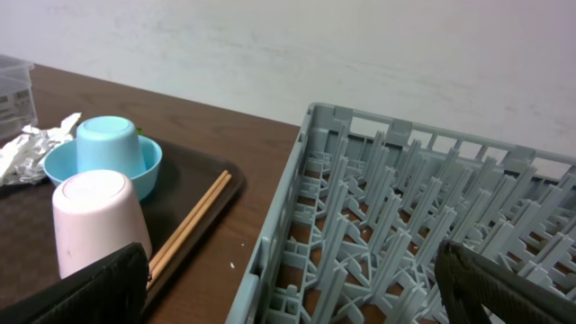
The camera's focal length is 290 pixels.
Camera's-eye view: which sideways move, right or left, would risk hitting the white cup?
Left.
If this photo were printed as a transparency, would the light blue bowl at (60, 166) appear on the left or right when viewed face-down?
Right.
